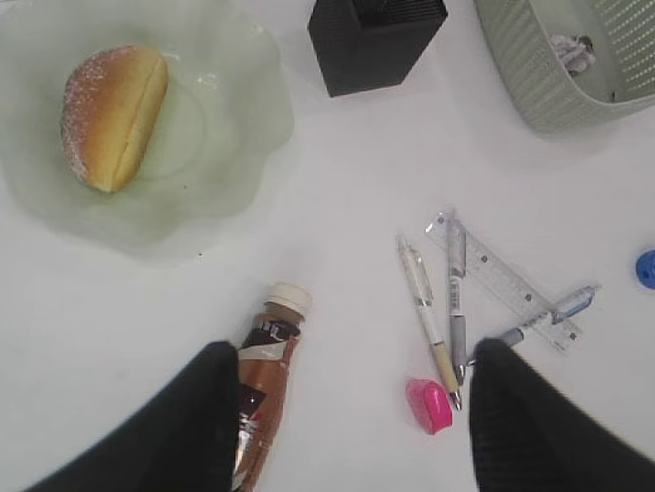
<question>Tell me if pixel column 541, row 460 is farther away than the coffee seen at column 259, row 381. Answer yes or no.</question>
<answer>no</answer>
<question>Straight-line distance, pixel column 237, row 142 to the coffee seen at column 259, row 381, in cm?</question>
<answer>~19.2 cm</answer>
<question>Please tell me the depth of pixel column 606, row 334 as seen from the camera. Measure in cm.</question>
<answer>~54.6 cm</answer>
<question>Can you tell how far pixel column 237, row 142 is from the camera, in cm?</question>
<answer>~49.7 cm</answer>
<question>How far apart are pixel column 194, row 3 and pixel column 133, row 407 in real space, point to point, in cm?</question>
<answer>~30.7 cm</answer>
